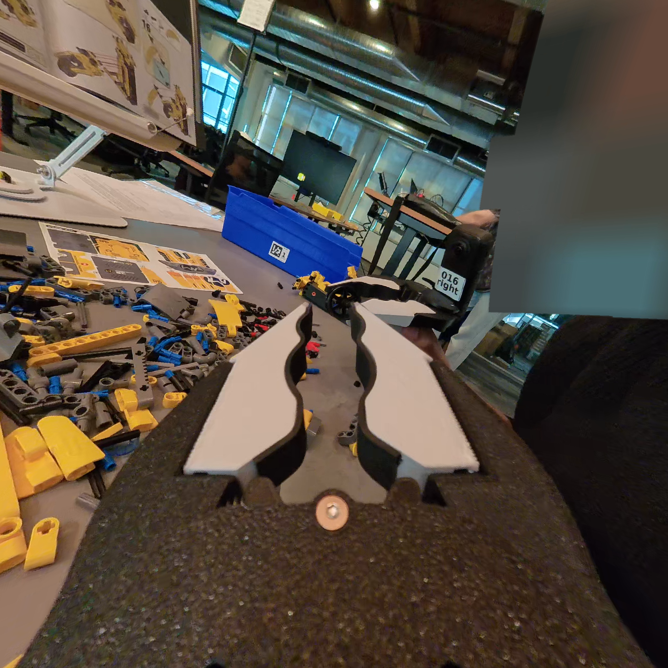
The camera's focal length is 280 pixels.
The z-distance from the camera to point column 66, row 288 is 9.1in.
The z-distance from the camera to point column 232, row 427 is 2.8in.
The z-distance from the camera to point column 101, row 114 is 12.0in.
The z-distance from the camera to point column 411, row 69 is 154.2in.
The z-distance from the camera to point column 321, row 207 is 171.0in.
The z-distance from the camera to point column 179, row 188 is 86.0in.
